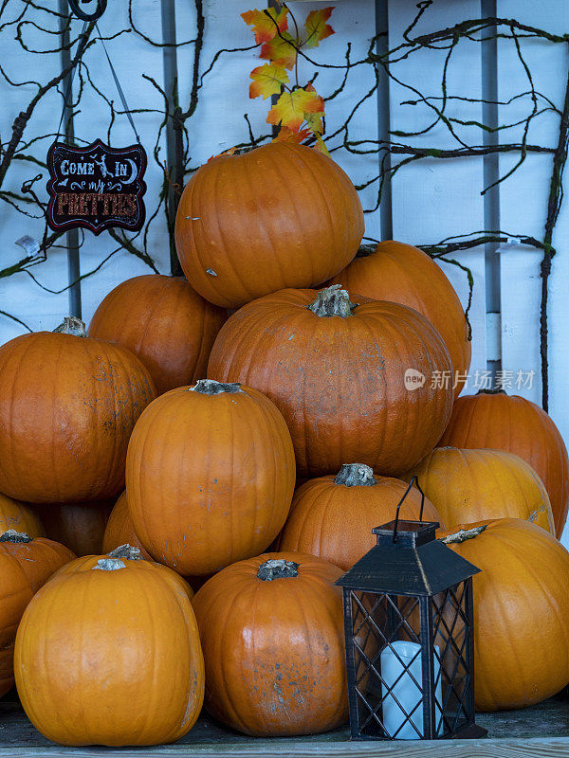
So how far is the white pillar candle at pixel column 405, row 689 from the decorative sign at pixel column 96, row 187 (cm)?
Around 133.6 cm, point to point.
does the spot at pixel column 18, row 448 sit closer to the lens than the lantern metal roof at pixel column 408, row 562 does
No
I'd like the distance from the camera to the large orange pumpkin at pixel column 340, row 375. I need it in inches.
It's 72.3 in away.
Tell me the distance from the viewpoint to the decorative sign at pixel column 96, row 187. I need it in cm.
250.5 cm, roughly.
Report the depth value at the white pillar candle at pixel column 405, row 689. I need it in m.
The camera is 1.539 m from the white pillar candle at pixel column 405, row 689.
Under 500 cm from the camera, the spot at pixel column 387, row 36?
Yes
